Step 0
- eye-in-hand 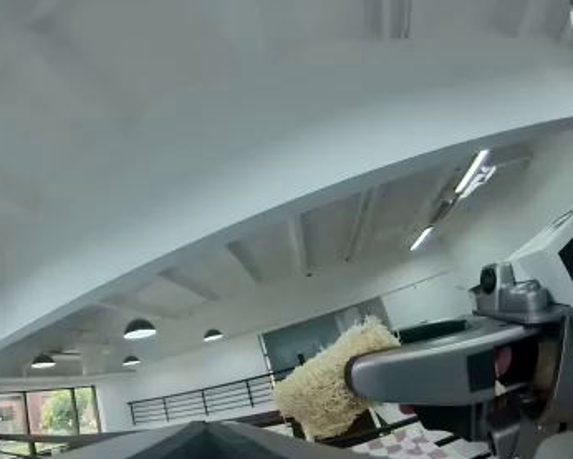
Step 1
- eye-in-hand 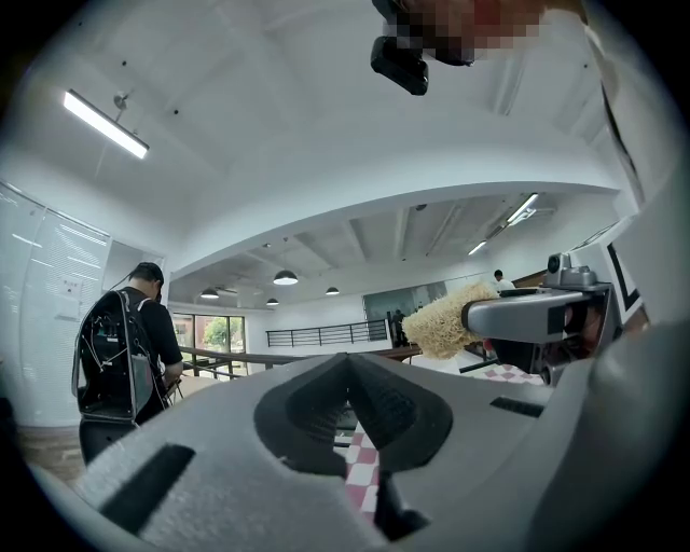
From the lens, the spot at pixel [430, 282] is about 656 cm away.
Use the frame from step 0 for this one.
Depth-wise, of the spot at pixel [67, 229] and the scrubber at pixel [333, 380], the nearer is the scrubber at pixel [333, 380].
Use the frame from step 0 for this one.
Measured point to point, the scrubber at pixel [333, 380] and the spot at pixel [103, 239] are 221 cm apart.
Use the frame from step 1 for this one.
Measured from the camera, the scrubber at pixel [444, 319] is 12 cm away.
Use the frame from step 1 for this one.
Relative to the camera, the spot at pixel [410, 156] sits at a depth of 128 cm.
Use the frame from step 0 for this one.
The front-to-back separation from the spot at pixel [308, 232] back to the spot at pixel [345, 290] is 155 cm.
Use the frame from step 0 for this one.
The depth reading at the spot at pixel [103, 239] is 174 cm.
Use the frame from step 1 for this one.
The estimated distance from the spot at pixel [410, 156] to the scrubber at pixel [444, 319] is 170 cm.
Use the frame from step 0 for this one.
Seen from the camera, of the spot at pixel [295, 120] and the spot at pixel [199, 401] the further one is the spot at pixel [199, 401].
